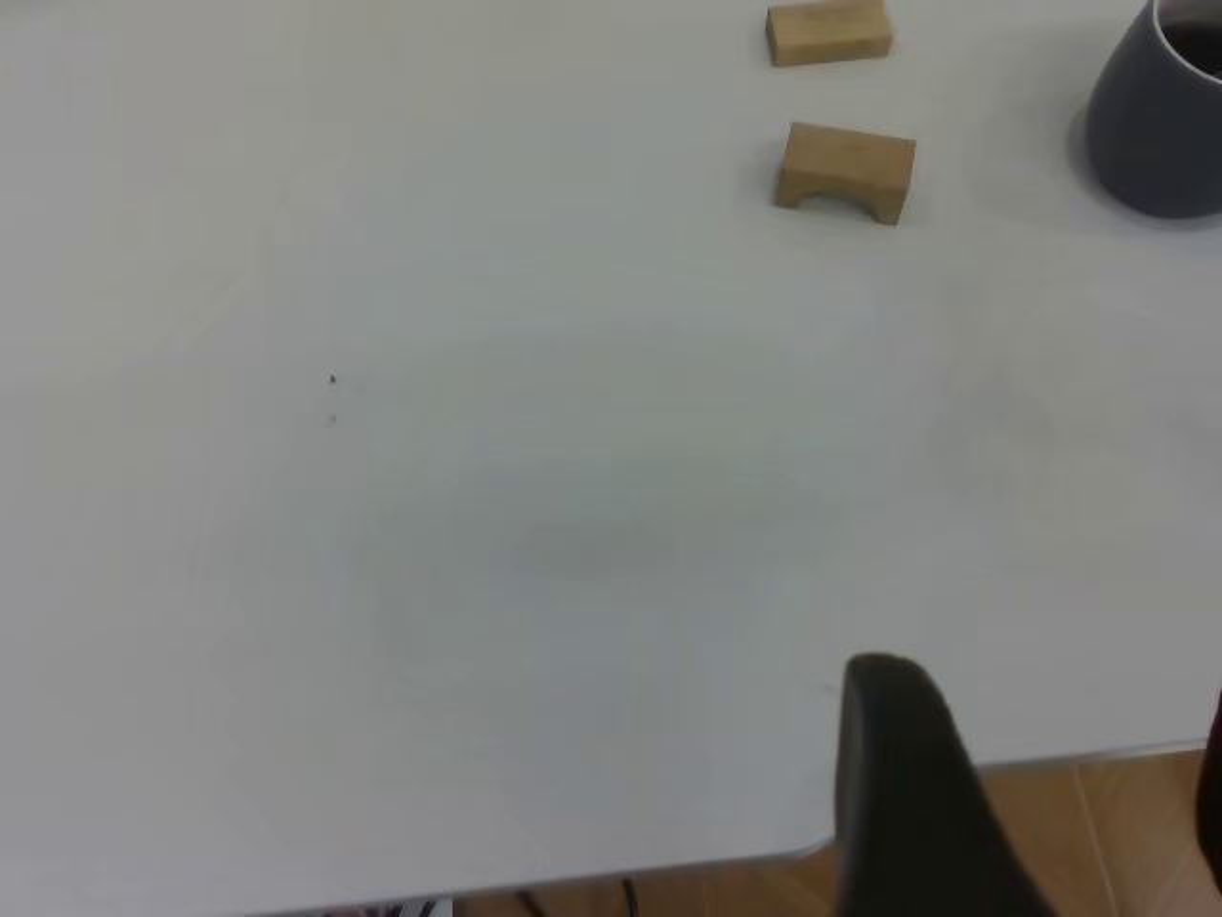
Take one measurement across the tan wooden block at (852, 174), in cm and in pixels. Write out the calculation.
True size ≈ 6.0 cm
Opposite edges: (783, 163), (907, 183)
Apparent size = √((907 - 783)² + (183 - 163)²) = 126 px
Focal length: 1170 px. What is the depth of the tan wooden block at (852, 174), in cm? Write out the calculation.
Distance = focal length × true size / apparent size = 1170 × 6.0 / 126 = 55.7 cm
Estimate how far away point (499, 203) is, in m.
0.602
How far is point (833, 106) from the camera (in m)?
0.626
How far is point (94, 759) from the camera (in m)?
0.476
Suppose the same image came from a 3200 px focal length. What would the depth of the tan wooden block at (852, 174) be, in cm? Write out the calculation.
Distance = focal length × true size / apparent size = 3200 × 6.0 / 126 = 152.4 cm
